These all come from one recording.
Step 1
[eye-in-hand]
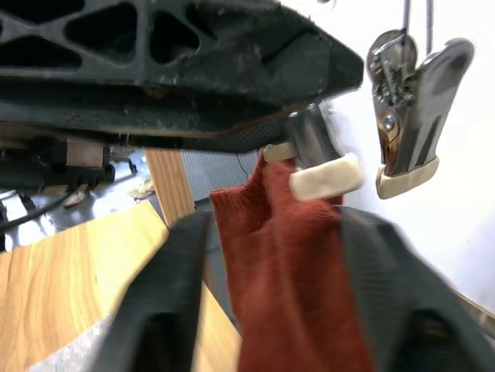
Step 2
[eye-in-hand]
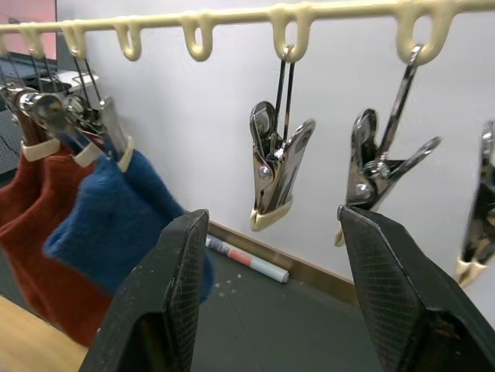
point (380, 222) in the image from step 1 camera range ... 3 in
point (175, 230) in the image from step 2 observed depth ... 3 in
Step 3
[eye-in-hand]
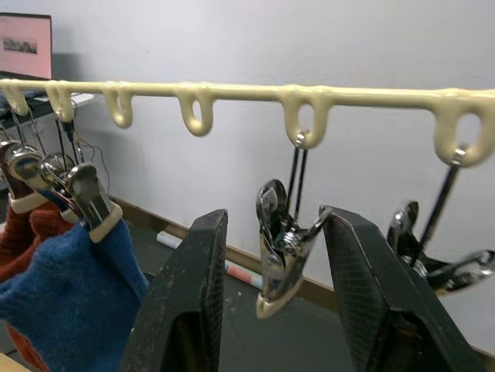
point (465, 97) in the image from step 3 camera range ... 4 in
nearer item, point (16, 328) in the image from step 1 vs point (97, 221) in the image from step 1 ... point (16, 328) in the image from step 1
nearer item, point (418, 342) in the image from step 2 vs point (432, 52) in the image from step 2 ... point (418, 342) in the image from step 2
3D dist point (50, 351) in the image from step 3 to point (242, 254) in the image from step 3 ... 36 in
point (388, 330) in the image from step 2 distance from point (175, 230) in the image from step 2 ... 2 in
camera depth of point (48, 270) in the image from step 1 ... 16 in
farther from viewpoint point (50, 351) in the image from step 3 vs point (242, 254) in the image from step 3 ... point (242, 254) in the image from step 3
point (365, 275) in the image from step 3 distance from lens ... 3 in
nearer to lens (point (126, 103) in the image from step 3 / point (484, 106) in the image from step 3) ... point (484, 106) in the image from step 3
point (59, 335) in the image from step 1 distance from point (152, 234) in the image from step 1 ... 7 in
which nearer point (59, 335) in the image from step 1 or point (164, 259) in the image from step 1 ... point (164, 259) in the image from step 1
